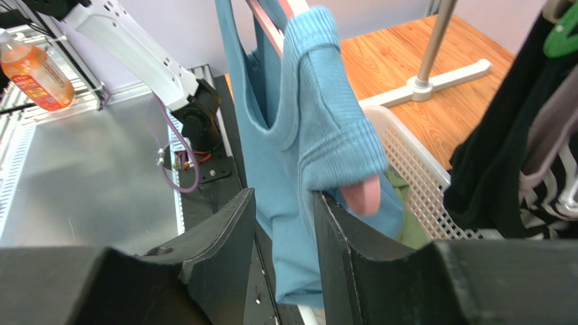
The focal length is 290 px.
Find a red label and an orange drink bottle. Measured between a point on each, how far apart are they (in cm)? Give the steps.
Red label: pixel (25, 82), depth ≈ 69.0 cm
Orange drink bottle: pixel (30, 64), depth ≈ 67.0 cm
Difference in the image plane ≈ 4.8 cm
Depth difference = 69.0 - 67.0 = 2.0 cm
Straight-line distance = √(difference in the image plane² + depth difference²) = √(4.8² + 2.0²) = 5.2 cm
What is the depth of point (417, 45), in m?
0.794
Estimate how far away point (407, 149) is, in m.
0.474
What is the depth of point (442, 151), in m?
0.574
